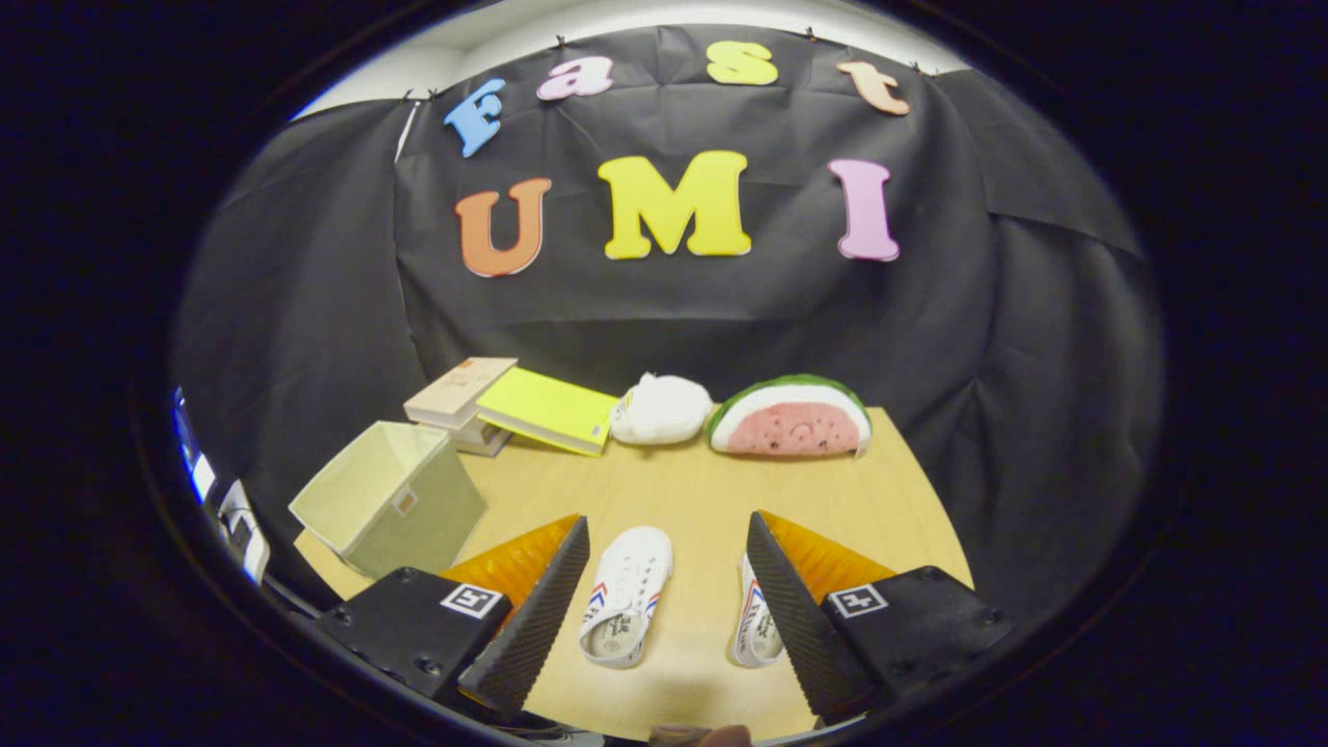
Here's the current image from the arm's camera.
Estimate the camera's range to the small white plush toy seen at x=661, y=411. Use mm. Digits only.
576
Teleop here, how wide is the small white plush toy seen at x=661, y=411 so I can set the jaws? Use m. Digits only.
0.169
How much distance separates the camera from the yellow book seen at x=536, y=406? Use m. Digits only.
0.606
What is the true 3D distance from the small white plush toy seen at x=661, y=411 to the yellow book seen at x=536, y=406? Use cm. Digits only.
24.4
